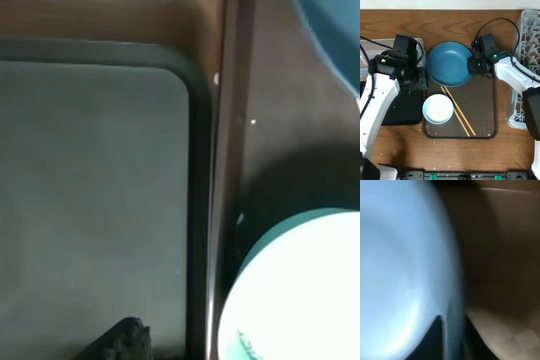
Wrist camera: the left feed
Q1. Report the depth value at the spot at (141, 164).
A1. 24.3 cm

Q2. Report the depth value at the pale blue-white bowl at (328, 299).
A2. 25.5 cm

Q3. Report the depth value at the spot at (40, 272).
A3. 25.6 cm

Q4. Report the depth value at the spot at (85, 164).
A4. 24.4 cm

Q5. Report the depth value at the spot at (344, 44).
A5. 21.4 cm

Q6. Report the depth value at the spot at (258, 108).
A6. 23.5 cm

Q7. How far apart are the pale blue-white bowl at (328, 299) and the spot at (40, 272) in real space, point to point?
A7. 15.2 cm

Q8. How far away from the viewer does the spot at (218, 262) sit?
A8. 25.2 cm

